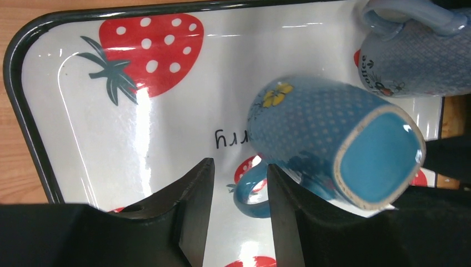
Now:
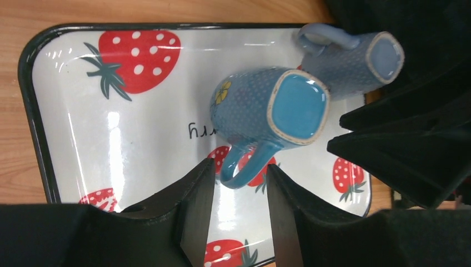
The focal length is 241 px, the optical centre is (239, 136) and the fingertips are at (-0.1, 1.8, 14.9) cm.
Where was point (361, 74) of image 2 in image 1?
[462, 73]
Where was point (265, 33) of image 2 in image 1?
[315, 8]
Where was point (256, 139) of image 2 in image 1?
[301, 169]
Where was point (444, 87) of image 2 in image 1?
out of view
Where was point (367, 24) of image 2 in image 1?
out of view
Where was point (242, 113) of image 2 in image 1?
[291, 141]
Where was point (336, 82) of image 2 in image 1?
[416, 80]
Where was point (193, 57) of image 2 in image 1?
[219, 46]
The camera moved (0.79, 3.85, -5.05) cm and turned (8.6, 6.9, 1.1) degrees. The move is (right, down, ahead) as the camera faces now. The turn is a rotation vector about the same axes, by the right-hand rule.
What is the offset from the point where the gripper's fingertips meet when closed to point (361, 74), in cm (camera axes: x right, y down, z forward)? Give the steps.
Match in image 1: (462, 73)
Lens distortion: small
Without the rotation = (462, 73) rotated by (-8.6, -6.9, -1.1) degrees = (408, 111)
Parallax in x = 408 − 361 = 47 px
Pixels from centre = 408 − 239 = 169 px
Depth = (focal length × move right − pixels from centre × move ahead) ÷ parallax = (241 × 0.79 − 169 × (-5.05)) ÷ 47 = (190.39 − (-853.45)) ÷ 47 = 1043.84 ÷ 47 = 22.2 cm
Right of the camera = (x − centre x) × depth ÷ focal length = (361 − 239) × 22.2 ÷ 241 = 11.2 cm
Down from the camera = (y − centre y) × depth ÷ focal length = (74 − 136) × 22.2 ÷ 241 = -5.7 cm
From the fingertips = (right, down, depth) − fingertips = (11.2, -5.7, 22.2) − (-0.1, 1.8, 14.9) = (11.3, -7.5, 7.3) cm
Between the fingers? no
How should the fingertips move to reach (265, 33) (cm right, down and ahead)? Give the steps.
Match in image 1: (315, 8)
Lens distortion: small
Without the rotation = (315, 8) rotated by (-8.6, -6.9, -1.1) degrees = (278, 53)
Parallax in y = 53 − 33 = 20 px
Pixels from centre = 53 − 136 = -83 px
Depth = (focal length × move down − pixels from centre × move ahead) ÷ parallax = (241 × 3.85 − (-83) × (-5.05)) ÷ 20 = (927.85 − 419.15) ÷ 20 = 508.7 ÷ 20 = 25.4 cm
Right of the camera = (x − centre x) × depth ÷ focal length = (265 − 239) × 25.4 ÷ 241 = 2.7 cm
Down from the camera = (y − centre y) × depth ÷ focal length = (33 − 136) × 25.4 ÷ 241 = -10.9 cm
From the fingertips = (right, down, depth) − fingertips = (2.7, -10.9, 25.4) − (-0.1, 1.8, 14.9) = (2.8, -12.7, 10.5) cm
Between the fingers? no
